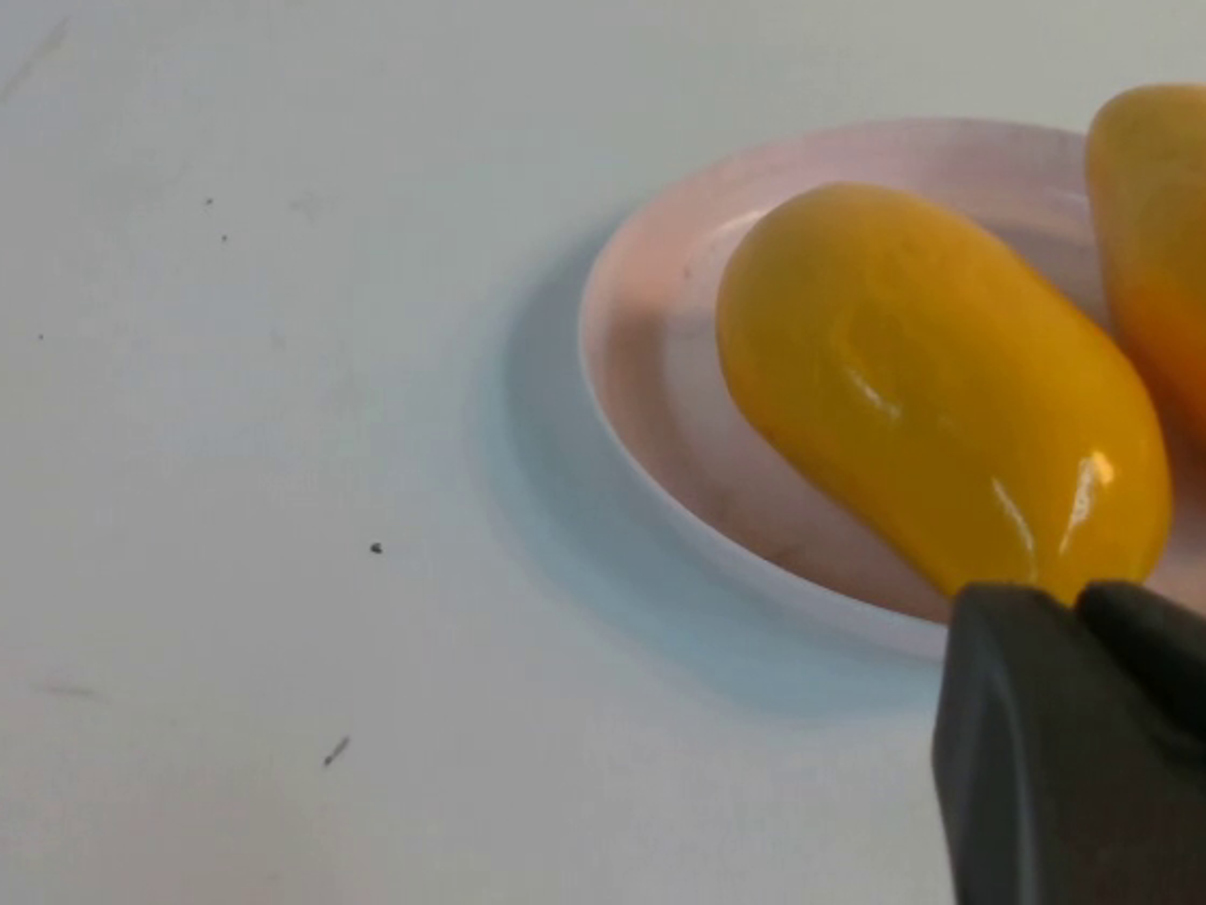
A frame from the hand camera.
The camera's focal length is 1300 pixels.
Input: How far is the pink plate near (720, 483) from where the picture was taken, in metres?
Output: about 0.299 metres
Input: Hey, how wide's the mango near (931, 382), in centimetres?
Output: about 6.0 centimetres
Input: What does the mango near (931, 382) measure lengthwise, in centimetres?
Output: about 10.7 centimetres
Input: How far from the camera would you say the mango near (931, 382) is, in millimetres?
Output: about 242 millimetres
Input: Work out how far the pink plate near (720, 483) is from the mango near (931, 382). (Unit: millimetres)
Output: about 68 millimetres
